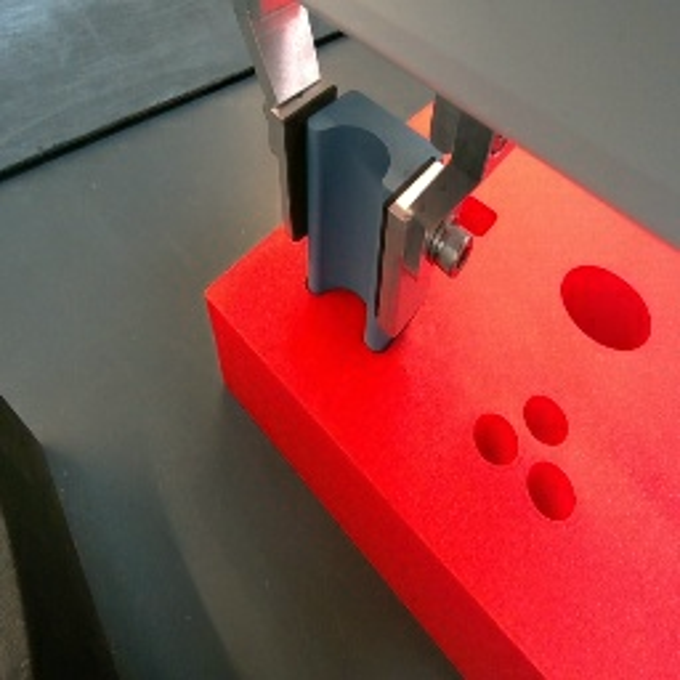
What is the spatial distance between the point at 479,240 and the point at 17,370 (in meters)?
0.230

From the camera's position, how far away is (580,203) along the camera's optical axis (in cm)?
20.4

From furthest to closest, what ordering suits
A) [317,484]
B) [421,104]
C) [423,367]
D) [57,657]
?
[421,104]
[317,484]
[423,367]
[57,657]

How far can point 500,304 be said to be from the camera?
0.555 feet

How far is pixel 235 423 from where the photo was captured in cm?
19.7

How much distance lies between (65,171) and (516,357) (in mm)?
297

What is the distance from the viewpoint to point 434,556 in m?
0.124

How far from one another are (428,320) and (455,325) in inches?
0.41

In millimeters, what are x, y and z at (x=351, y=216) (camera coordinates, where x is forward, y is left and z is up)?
(145, -7, 32)

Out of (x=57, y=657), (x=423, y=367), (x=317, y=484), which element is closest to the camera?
(x=57, y=657)

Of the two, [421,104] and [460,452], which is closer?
[460,452]

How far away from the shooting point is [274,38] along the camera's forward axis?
0.122 m

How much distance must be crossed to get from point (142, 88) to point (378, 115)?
25.1 centimetres

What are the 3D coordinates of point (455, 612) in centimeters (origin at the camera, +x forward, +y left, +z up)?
(13.2, -3.9, -6.5)

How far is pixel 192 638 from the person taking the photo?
6.08 inches

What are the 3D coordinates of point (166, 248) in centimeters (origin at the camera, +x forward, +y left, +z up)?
(25.1, 10.1, 4.2)

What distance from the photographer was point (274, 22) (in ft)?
0.395

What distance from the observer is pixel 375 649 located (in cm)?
15.5

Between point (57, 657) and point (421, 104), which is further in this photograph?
point (421, 104)

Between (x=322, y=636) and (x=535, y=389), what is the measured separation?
10.5 centimetres

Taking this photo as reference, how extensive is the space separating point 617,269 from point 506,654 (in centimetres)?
13.6

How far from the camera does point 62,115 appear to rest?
0.935 feet

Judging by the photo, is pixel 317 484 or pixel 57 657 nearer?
pixel 57 657
